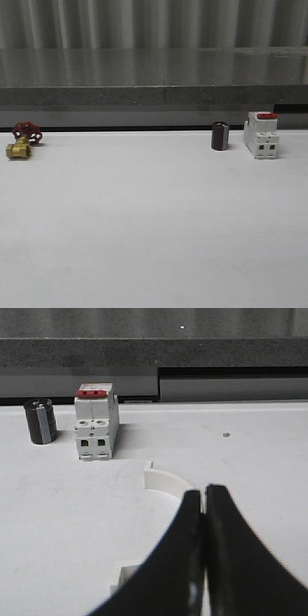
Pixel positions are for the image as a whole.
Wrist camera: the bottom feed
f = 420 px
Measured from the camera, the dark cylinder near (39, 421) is 0.469 meters away.
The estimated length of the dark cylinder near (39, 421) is 0.051 meters.
